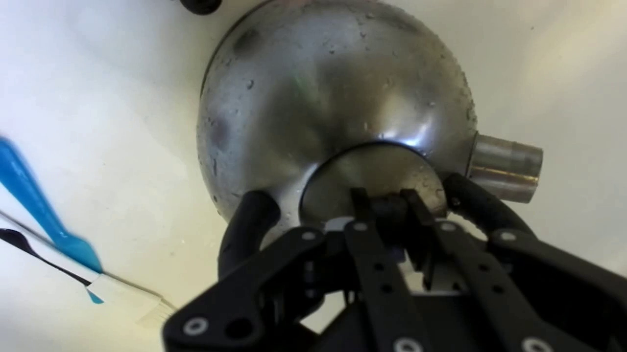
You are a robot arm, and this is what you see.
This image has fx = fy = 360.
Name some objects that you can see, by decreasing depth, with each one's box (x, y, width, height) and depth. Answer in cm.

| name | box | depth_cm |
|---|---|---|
| black plastic utensil | [0, 229, 91, 57] | 29.1 |
| blue plastic utensil | [0, 137, 102, 136] | 27.1 |

